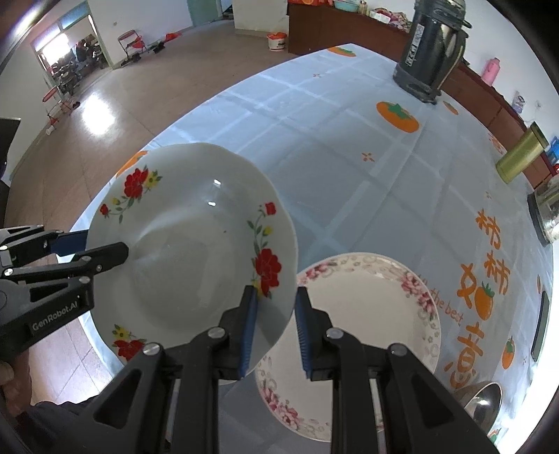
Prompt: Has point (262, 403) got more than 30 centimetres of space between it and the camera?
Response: No

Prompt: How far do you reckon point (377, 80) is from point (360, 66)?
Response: 7.7 centimetres

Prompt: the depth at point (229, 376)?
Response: 6.5 centimetres

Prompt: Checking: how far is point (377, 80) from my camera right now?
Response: 34.8 centimetres

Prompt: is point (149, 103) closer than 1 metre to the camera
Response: No

